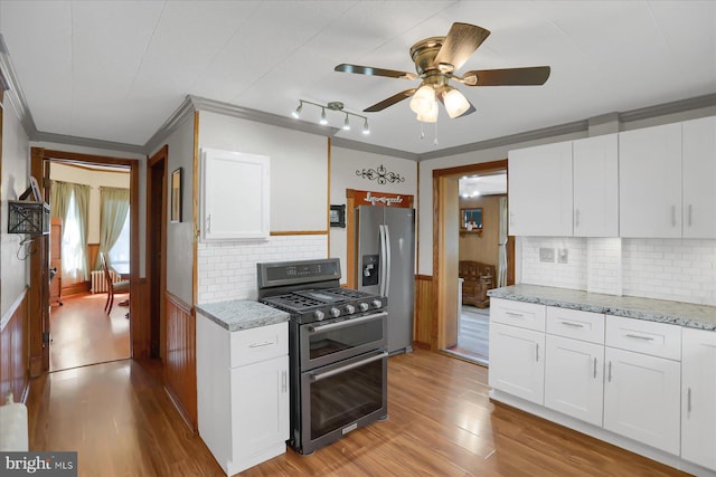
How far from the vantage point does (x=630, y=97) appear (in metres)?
2.64

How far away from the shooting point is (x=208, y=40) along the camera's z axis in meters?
1.84

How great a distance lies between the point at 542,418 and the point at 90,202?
29.6 feet

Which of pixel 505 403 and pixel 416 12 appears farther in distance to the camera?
pixel 505 403

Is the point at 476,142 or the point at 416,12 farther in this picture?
the point at 476,142

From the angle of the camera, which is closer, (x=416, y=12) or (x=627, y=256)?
(x=416, y=12)

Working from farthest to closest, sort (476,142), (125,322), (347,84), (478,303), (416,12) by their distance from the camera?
(478,303) > (125,322) > (476,142) > (347,84) > (416,12)

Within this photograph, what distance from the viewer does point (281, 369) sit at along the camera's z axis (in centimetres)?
241

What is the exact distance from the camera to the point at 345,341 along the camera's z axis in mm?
2631

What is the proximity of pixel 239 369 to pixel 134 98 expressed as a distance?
2050 mm

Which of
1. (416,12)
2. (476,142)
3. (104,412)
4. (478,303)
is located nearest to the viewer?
(416,12)

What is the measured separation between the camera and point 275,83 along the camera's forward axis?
239cm

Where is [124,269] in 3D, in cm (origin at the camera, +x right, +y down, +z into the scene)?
(-451, 61, 710)

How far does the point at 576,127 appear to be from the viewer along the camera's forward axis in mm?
3256

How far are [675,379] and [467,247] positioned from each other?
20.0ft

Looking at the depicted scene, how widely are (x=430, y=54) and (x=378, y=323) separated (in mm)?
1877

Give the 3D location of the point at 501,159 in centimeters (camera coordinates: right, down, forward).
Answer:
(150, -83, 385)

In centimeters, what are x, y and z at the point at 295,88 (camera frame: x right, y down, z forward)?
(-42, -101, 247)

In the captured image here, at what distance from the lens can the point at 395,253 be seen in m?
4.30

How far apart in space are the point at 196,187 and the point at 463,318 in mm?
4930

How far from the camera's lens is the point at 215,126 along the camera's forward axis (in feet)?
8.98

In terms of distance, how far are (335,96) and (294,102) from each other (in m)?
0.31

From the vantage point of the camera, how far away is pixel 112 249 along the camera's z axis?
8180 mm
